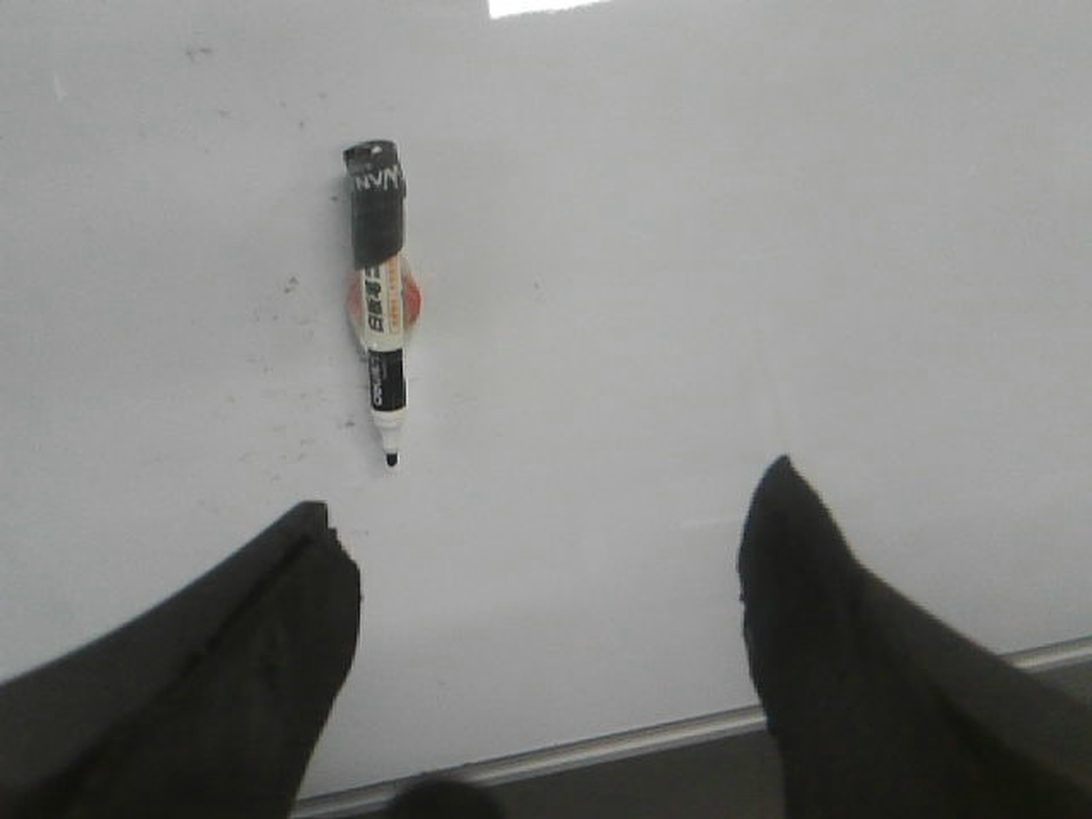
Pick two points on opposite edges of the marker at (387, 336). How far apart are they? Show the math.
Actual size ≈ 13.3 cm
Edge pixels: (372, 140), (397, 455)
Size in pixels = sqrt((397 - 372)^2 + (455 - 140)^2) = 316 px
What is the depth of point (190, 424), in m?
0.362
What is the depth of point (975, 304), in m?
0.387
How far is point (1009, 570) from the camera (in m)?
0.447
